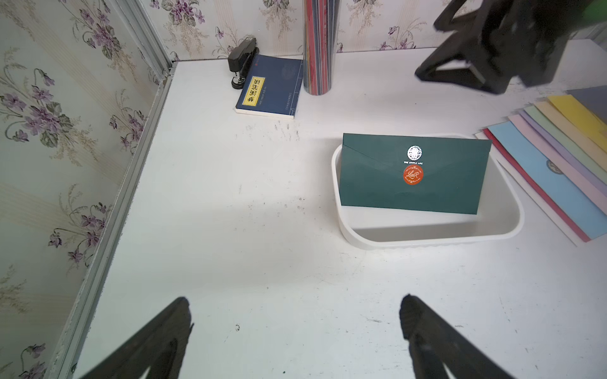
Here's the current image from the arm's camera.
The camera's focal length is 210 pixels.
Question: Can you tell how far the point at <64, 126> is from the camera? Answer in cm. Round it.
Answer: 34

Question: What distance separates the point at <167, 125> from the point at <60, 325>? Answer in cm. Round it.
Answer: 35

Question: Please report the distance between the lens and the point at <223, 308>. Answer in cm. Round it.
Answer: 29

Question: Could you work out the distance between the point at <49, 168> and the point at <289, 131>? Answer in cm. Round it.
Answer: 38

Question: The point at <167, 125> — depth? Answer in cm. Round it.
Answer: 45

Question: When you look at this photo, can you tell me which of the two, the point at <303, 104> or the point at <49, 168>, is positioned farther away from the camera that took it?
Answer: point at <303, 104>

Question: camera to the point at <289, 131> distance pls
Answer in cm. Round it.
Answer: 43

